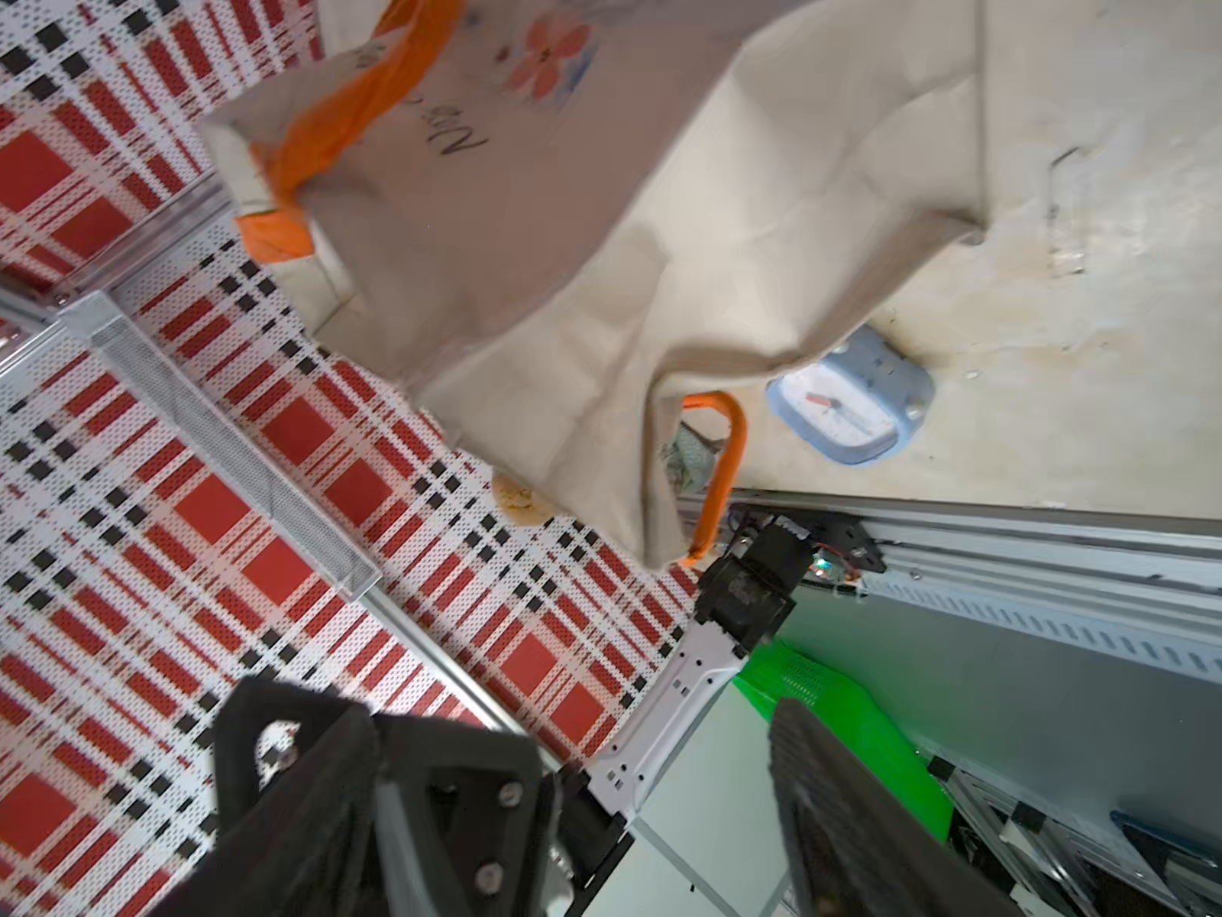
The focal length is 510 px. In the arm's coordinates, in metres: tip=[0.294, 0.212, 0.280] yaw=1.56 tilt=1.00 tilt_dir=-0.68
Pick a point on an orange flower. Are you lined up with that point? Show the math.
Orange flower: pixel (548, 51)
Where the gripper would land if lowered straight down: (1152, 25)
Gap right in the image ≈ -0.159 m
Gap up in the image ≈ -0.022 m
Image right, in the arm's axes = (cos(yaw), sin(yaw)) = (cos(1.56), sin(1.56)) = (0.011, 1.000)
Image up, in the arm's axes = (-sin(yaw), cos(yaw)) = (-1.000, 0.011)
Move = gap right × image right + gap up × image up = -0.159 × (0.011, 1.000) + (-0.022) × (-1.000, 0.011) = (0.020, -0.159) m
New position = tip + move = (0.294, 0.212) + (0.020, -0.159) = (0.314, 0.053) m
Length of the move = √(0.020² + (-0.159)²) = 0.160 m
Lined up (within 0.02 m)? 0.160 ≥ 0.02, so no
